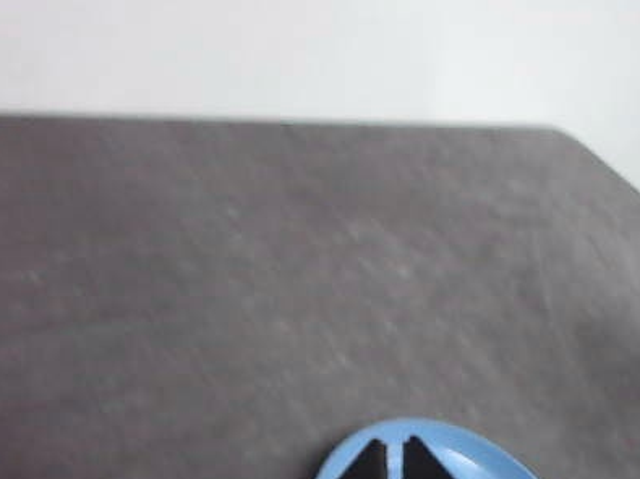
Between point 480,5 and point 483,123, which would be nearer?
point 480,5

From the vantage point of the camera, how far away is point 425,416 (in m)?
0.590

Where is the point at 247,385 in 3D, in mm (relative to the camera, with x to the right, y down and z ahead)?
(-55, 111, 560)

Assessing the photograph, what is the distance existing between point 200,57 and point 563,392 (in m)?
0.505

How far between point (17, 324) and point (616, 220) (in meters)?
0.786

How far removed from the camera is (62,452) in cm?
47.3

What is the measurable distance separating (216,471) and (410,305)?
0.913ft

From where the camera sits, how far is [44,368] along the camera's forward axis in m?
0.521

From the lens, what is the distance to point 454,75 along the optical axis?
1.006m

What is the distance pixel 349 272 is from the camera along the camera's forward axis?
71.6 cm

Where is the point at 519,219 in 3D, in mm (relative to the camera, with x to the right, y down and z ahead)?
(253, -26, 918)

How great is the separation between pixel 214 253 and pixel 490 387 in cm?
27.6

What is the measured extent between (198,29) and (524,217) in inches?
17.63

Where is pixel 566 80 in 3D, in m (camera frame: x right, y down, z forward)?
(0.378, -0.246, 1.116)

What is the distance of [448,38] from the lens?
3.130 feet

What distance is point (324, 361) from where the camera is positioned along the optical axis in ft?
1.989

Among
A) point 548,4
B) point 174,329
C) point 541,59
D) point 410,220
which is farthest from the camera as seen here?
point 541,59

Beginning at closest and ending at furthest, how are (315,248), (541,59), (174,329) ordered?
(174,329), (315,248), (541,59)

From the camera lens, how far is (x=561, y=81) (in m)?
1.115

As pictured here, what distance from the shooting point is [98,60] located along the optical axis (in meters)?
0.755

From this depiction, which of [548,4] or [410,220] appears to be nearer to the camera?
[410,220]

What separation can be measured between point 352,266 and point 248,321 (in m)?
0.146
